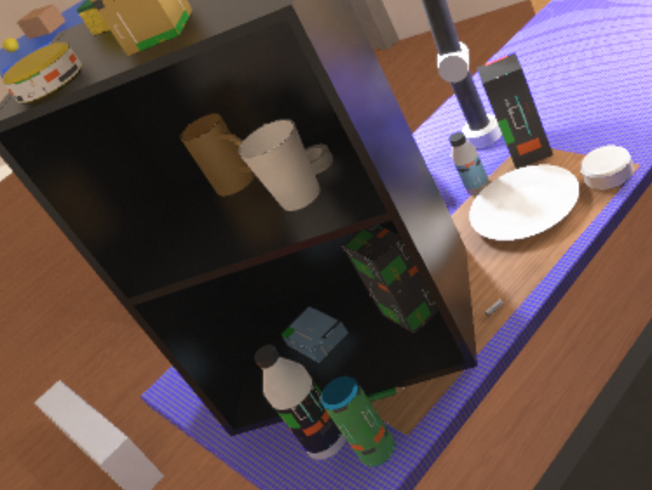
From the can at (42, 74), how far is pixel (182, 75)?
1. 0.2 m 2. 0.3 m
2.
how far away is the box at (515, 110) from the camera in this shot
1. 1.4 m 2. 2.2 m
1.
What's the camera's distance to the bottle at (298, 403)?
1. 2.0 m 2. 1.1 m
2.
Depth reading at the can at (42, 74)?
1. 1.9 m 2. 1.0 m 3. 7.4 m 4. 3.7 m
2.
